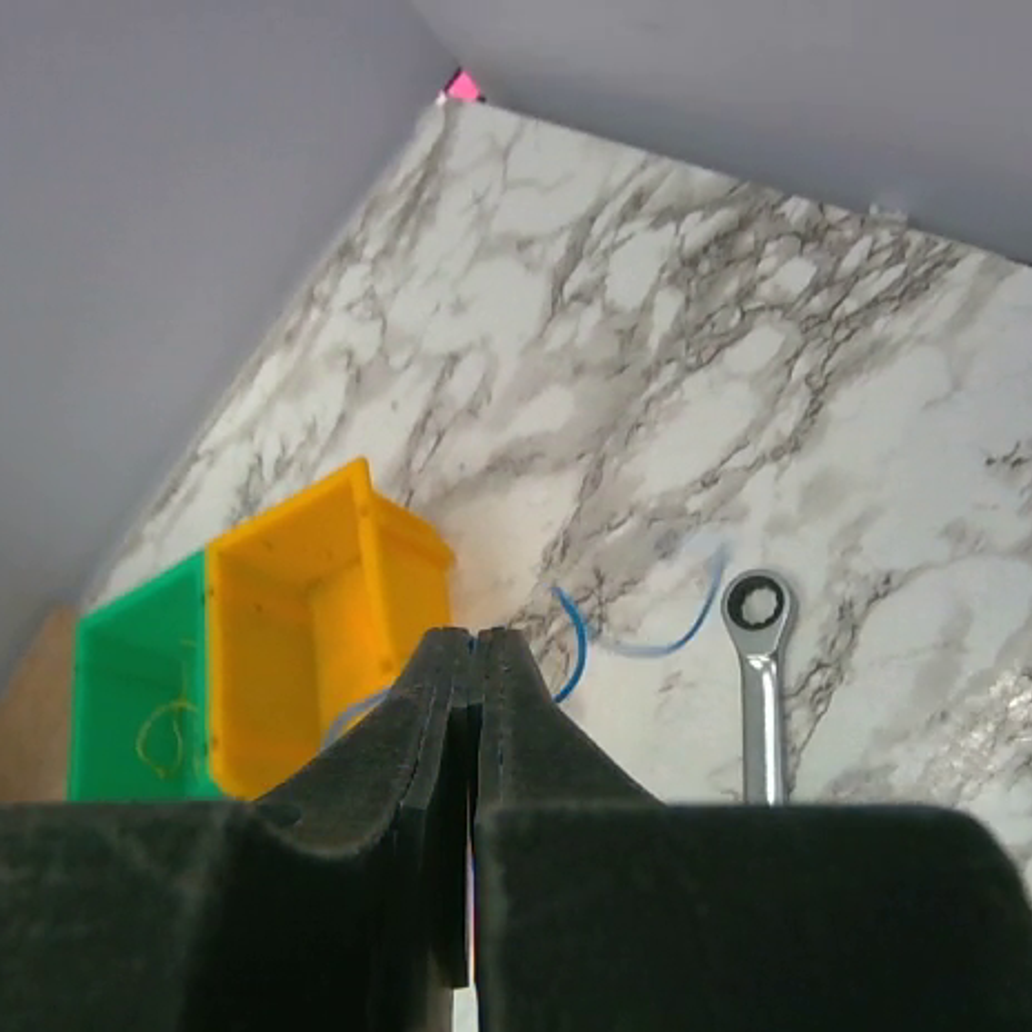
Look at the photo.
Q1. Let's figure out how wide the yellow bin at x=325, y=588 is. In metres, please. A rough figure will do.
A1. 0.14 m wide.

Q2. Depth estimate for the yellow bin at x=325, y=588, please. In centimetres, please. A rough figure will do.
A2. Approximately 55 cm.

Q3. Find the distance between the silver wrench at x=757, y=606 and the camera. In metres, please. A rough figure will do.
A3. About 0.40 m from the camera.

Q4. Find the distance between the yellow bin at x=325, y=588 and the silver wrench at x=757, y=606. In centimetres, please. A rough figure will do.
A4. Around 28 cm, point to point.

